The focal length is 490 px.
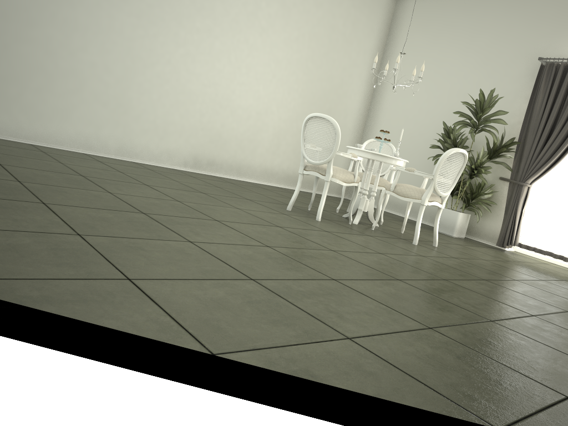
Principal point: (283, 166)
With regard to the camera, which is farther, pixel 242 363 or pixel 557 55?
pixel 557 55

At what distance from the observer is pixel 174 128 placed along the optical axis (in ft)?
21.4

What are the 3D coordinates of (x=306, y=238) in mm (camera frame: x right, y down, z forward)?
(172, 553, 3757)

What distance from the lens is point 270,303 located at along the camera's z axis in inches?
79.6

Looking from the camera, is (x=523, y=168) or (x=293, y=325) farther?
(x=523, y=168)

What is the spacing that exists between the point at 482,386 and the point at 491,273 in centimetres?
289

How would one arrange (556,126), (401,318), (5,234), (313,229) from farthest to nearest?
(556,126) → (313,229) → (401,318) → (5,234)

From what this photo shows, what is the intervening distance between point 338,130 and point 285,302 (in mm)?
2968

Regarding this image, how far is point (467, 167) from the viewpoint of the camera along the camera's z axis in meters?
6.59

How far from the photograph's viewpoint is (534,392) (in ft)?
5.80

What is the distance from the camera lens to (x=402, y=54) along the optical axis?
5.61m

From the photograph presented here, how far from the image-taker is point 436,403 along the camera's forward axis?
148cm

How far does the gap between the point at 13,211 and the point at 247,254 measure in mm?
1225

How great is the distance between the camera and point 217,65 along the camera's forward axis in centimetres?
675

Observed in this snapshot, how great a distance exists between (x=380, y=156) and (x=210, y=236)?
283 cm

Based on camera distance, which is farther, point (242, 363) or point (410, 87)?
point (410, 87)

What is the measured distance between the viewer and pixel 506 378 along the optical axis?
1.84m

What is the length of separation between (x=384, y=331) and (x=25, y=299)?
4.42 ft

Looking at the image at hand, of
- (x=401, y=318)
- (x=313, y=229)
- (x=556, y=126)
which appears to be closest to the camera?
(x=401, y=318)

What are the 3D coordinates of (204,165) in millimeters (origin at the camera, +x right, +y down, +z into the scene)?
(-1119, -16, 6930)

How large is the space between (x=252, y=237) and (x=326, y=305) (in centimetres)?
120

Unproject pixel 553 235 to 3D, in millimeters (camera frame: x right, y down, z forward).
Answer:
(3490, 889, 6333)

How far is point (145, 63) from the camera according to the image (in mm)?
6090
